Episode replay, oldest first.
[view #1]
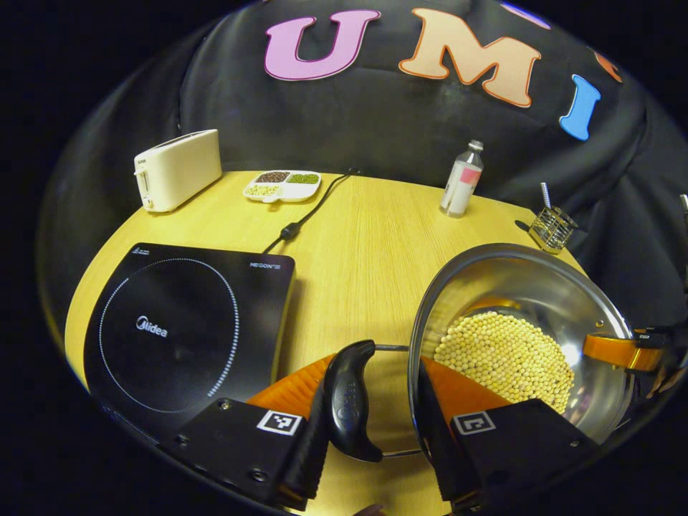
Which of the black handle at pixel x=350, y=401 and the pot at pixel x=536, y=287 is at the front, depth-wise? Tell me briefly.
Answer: The black handle, I think.
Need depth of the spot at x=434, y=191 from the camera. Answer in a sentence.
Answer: That's 20.9 inches.
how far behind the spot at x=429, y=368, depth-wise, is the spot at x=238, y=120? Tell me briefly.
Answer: About 15.4 inches.
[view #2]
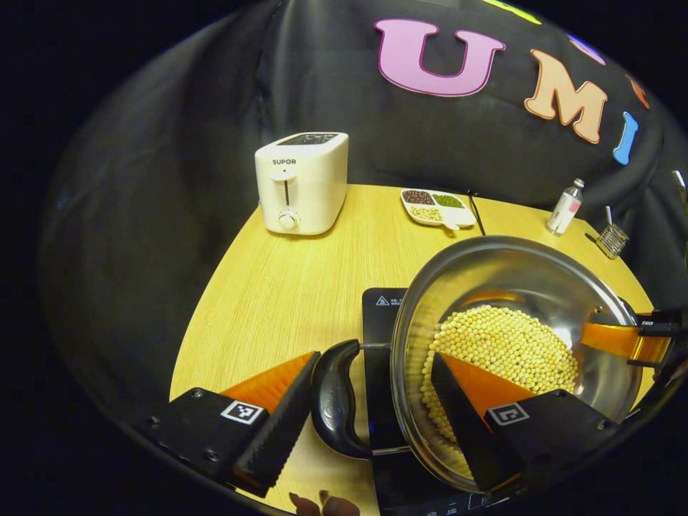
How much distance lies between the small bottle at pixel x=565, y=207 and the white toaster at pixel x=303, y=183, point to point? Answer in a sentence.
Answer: I'd say 24.5 inches.
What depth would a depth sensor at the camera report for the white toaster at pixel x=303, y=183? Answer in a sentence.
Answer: The depth is 12.1 inches.
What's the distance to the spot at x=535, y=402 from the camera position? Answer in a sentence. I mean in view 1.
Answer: I'd say 1.8 inches.
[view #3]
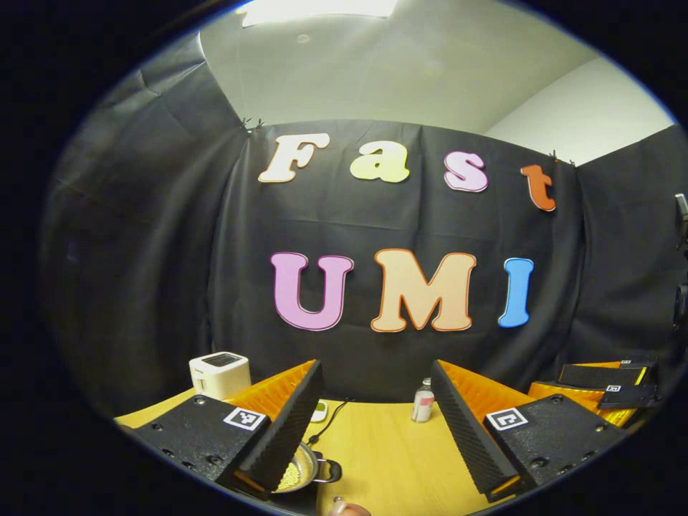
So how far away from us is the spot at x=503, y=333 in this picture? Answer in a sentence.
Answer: I'd say 24.7 inches.
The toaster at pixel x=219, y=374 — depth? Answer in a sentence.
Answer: It's roughly 19.9 inches from the lens.
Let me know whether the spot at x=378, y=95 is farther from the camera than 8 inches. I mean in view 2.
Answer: yes
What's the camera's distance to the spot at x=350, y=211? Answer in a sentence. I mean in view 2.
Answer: The depth is 17.8 inches.
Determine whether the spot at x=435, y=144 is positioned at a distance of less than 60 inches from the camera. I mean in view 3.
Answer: yes
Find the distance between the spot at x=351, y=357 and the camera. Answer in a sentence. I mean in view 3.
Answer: The camera is 28.4 inches from the spot at x=351, y=357.
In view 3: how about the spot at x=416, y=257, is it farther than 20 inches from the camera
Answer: yes
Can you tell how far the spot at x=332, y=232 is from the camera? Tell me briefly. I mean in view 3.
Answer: Roughly 31.7 inches.
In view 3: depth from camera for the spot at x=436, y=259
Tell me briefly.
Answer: Looks like 27.9 inches.
